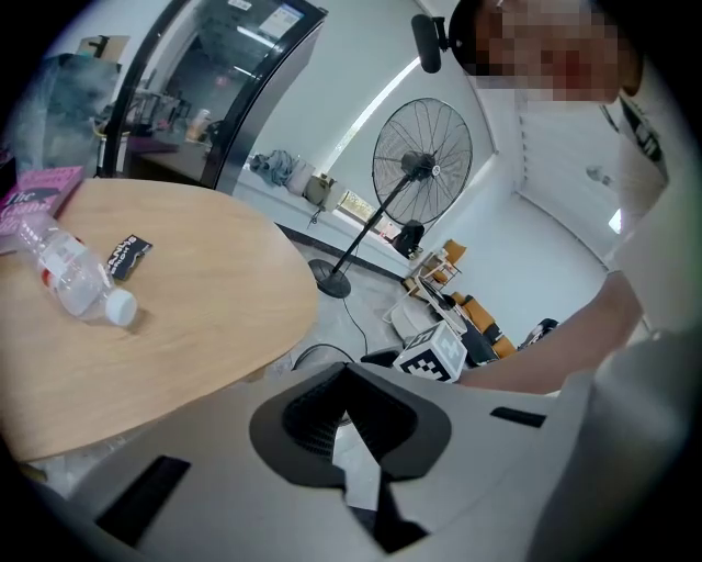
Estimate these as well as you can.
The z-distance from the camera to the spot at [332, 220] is 1.44 m.
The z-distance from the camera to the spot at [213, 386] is 0.12 m.
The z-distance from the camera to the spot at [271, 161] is 0.93 m.
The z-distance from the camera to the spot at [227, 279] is 0.23 m.
